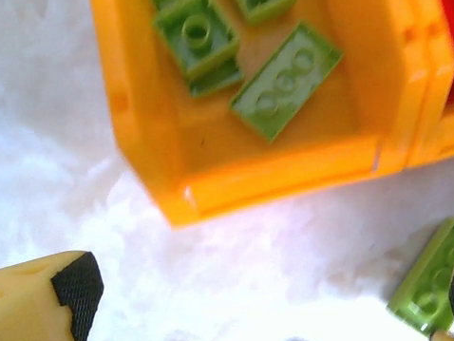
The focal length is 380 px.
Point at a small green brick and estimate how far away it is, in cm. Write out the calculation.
Pixel: (272, 99)
Opposite edges: (249, 124), (322, 39)
Apparent span = √((322 - 249)² + (124 - 39)²) = 112 px
Actual span ≈ 6.3 cm
Distance from the camera = focal length · actual span / apparent span = 380 · 6.3 / 112 = 21.4 cm
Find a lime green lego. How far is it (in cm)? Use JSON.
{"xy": [420, 301], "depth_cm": 20.6}
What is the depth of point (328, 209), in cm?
21.7
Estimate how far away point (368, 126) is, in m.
0.197
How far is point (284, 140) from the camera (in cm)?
21.6
